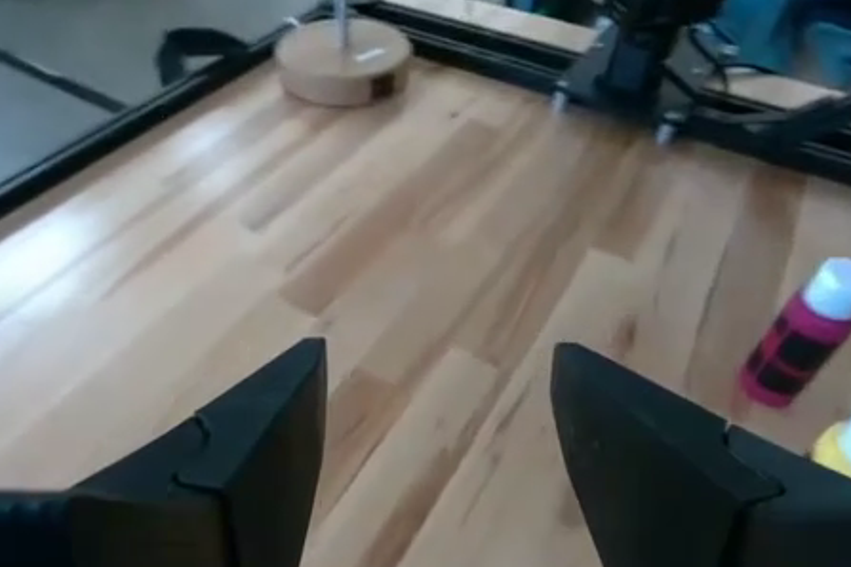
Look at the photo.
What forward distance along the approach axis separates the fingertips from the bottle seen at (x=813, y=324)? Round it. -> 20 cm
How far do the fingertips need to slide left or right to match up with the bottle seen at (x=813, y=324)? Round it. -> Right: 22 cm
